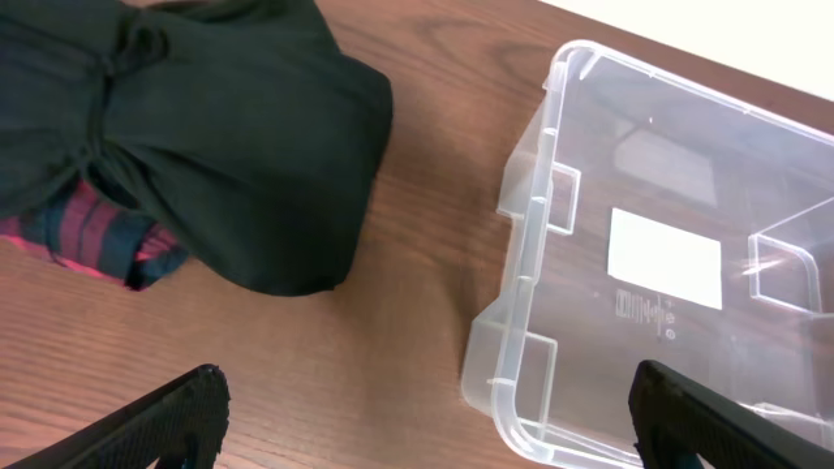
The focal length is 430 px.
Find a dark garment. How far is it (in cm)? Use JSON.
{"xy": [201, 103], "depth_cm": 27.9}
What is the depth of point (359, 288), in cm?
34.7
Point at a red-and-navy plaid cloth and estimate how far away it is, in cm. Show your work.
Position in the image: (102, 240)
Edges: (80, 271), (107, 204)
Span in the image = √((107 - 80)² + (271 - 204)²) = 72 px
Physical span ≈ 4.9 cm
Distance = focal length × physical span / span in the image = 430 × 4.9 / 72 = 29.3 cm
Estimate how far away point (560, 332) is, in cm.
36.3
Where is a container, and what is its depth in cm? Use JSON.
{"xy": [667, 201], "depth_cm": 42.6}
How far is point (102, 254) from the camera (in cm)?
26.7
